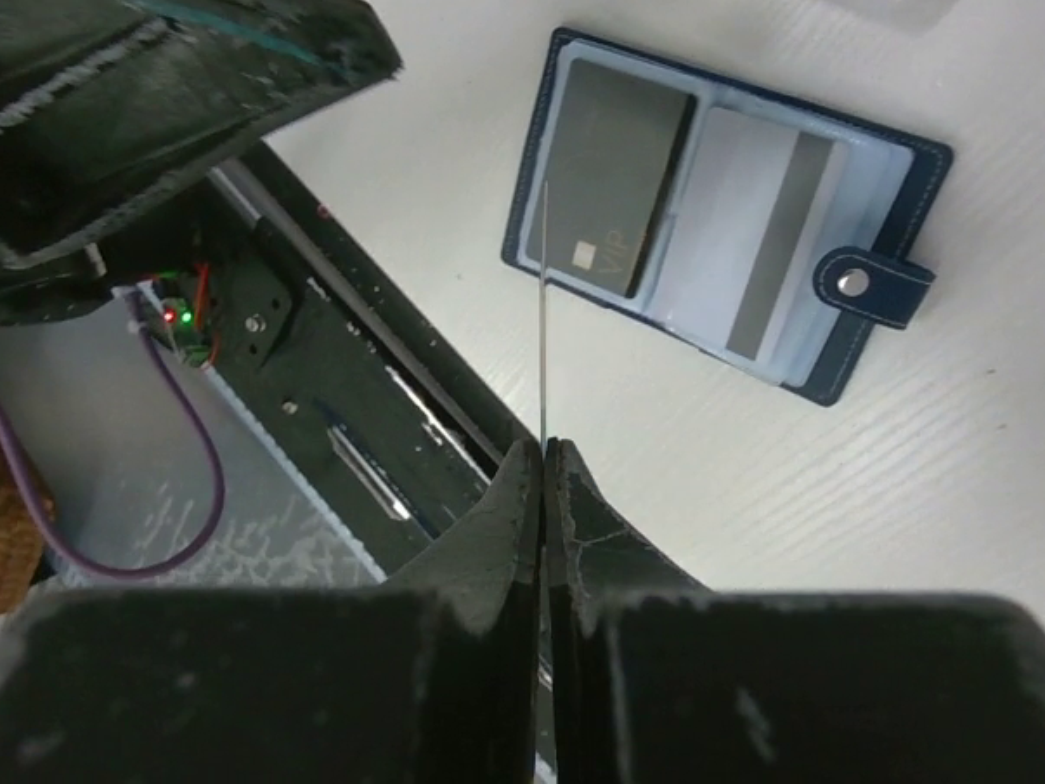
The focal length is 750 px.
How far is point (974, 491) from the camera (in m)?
0.277
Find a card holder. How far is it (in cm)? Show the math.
Location: (740, 198)
Edges: (524, 161), (926, 288)
Size in pixels = √((926 − 524)² + (288 − 161)²) = 422 px
Real size ≈ 16.6 cm
Depth = focal length × real size / size in pixels = 750 × 16.6 / 422 = 29.5 cm
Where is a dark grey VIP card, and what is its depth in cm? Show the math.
Location: (623, 124)
Edges: (574, 277), (635, 76)
Size in pixels = √((635 − 574)² + (277 − 76)²) = 210 px
Real size ≈ 8.5 cm
Depth = focal length × real size / size in pixels = 750 × 8.5 / 210 = 30.4 cm
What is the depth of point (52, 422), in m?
0.630
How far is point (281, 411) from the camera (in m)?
0.462
